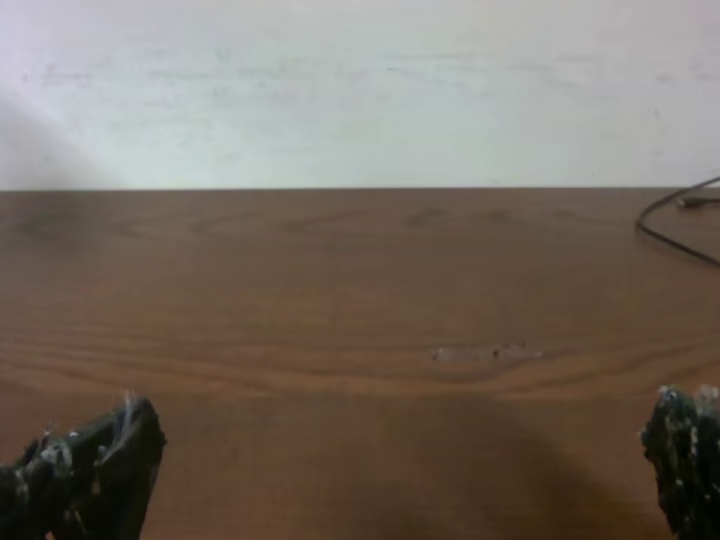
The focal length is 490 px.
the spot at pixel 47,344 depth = 0.395 meters
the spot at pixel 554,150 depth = 0.574 meters
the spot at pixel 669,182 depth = 0.579 meters
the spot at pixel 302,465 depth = 0.284 meters
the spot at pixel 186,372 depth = 0.357 meters
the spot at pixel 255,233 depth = 0.533 meters
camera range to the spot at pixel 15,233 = 0.564 meters
